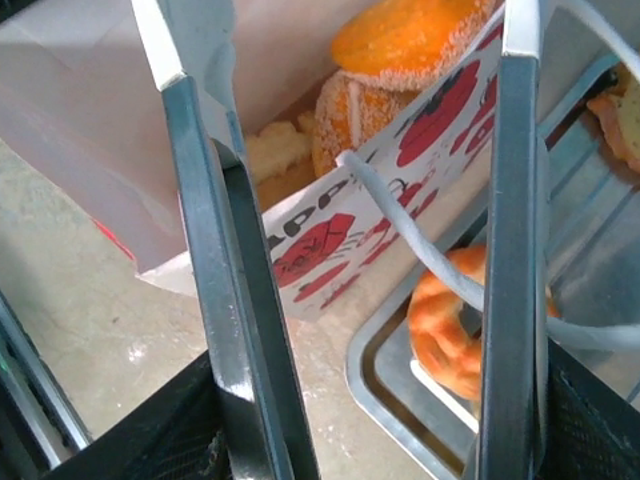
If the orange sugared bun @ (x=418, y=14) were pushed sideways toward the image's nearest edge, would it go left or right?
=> right
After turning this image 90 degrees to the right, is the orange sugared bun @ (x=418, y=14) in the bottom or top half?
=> bottom
